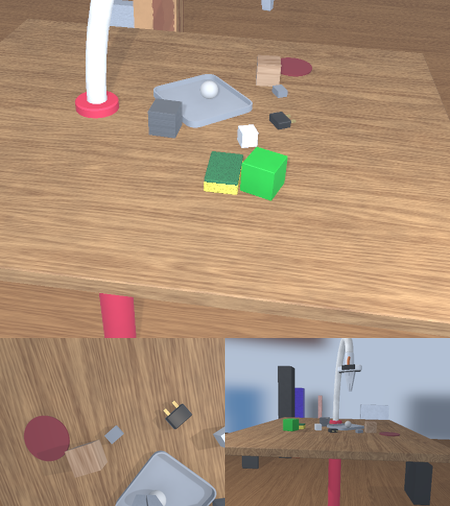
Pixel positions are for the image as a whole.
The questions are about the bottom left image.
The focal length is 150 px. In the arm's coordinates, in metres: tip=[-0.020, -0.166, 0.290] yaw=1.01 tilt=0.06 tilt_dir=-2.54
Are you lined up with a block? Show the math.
Block: pixel (114, 434)
Spot straight below the gripper: (143, 447)
Error right in the image ≈ -0.061 m
Error up in the image ≈ 0.028 m
Image right, in the arm's axes = (cos(yaw), sin(yaw)) = (cos(1.01), sin(1.01)) = (0.532, 0.847)
Image up, in the arm's axes = (-sin(yaw), cos(yaw)) = (-0.847, 0.532)
Move = error right × image right + error up × image up = -0.061 × (0.532, 0.847) + 0.028 × (-0.847, 0.532) = (-0.056, -0.037) m
New position = tip + move = (-0.020, -0.166) + (-0.056, -0.037) = (-0.076, -0.203) m
Length of the move = √((-0.056)² + (-0.037)²) = 0.067 m
Lined up (within 0.02 m)? 0.067 ≥ 0.02, so no
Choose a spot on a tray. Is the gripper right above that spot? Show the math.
Tray: pixel (174, 485)
Spot straight below the gripper: (143, 447)
Error right in the image ≈ 0.073 m
Error up in the image ≈ -0.082 m
Image right, in the arm's axes = (cos(yaw), sin(yaw)) = (cos(1.01), sin(1.01)) = (0.532, 0.847)
Image up, in the arm's axes = (-sin(yaw), cos(yaw)) = (-0.847, 0.532)
Move = error right × image right + error up × image up = 0.073 × (0.532, 0.847) + (-0.082) × (-0.847, 0.532) = (0.108, 0.018) m
New position = tip + move = (-0.020, -0.166) + (0.108, 0.018) = (0.088, -0.148) m
Length of the move = √(0.108² + 0.018²) = 0.109 m
Lined up (within 0.02 m)? 0.109 ≥ 0.02, so no
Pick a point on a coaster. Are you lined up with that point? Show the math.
Coaster: pixel (46, 438)
Spot straight below the gripper: (143, 447)
Error right in the image ≈ -0.212 m
Error up in the image ≈ 0.014 m
Image right, in the arm's axes = (cos(yaw), sin(yaw)) = (cos(1.01), sin(1.01)) = (0.532, 0.847)
Image up, in the arm's axes = (-sin(yaw), cos(yaw)) = (-0.847, 0.532)
Move = error right × image right + error up × image up = -0.212 × (0.532, 0.847) + 0.014 × (-0.847, 0.532) = (-0.125, -0.172) m
New position = tip + move = (-0.020, -0.166) + (-0.125, -0.172) = (-0.145, -0.338) m
Length of the move = √((-0.125)² + (-0.172)²) = 0.213 m
Lined up (within 0.02 m)? 0.213 ≥ 0.02, so no
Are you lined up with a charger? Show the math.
Charger: pixel (177, 415)
Spot straight below the gripper: (143, 447)
Error right in the image ≈ 0.063 m
Error up in the image ≈ 0.070 m
Image right, in the arm's axes = (cos(yaw), sin(yaw)) = (cos(1.01), sin(1.01)) = (0.532, 0.847)
Image up, in the arm's axes = (-sin(yaw), cos(yaw)) = (-0.847, 0.532)
Move = error right × image right + error up × image up = 0.063 × (0.532, 0.847) + 0.070 × (-0.847, 0.532) = (-0.026, 0.091) m
New position = tip + move = (-0.020, -0.166) + (-0.026, 0.091) = (-0.046, -0.075) m
Length of the move = √((-0.026)² + 0.091²) = 0.095 m
Lined up (within 0.02 m)? 0.095 ≥ 0.02, so no
